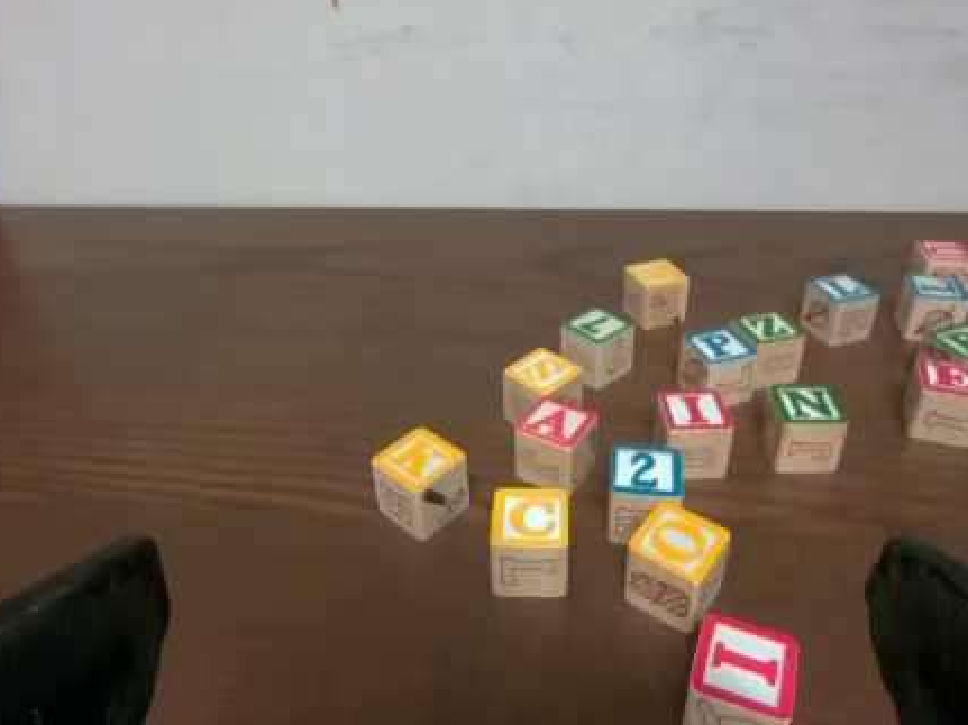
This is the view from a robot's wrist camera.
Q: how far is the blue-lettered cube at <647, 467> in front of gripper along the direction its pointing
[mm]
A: 175 mm.
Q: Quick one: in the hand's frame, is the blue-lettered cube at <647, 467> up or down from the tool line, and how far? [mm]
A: Down by 116 mm.
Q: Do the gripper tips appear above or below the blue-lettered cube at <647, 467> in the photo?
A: Below.
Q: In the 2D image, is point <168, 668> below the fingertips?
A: Yes.
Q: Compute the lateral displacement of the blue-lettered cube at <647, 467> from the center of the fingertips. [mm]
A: Right by 57 mm.
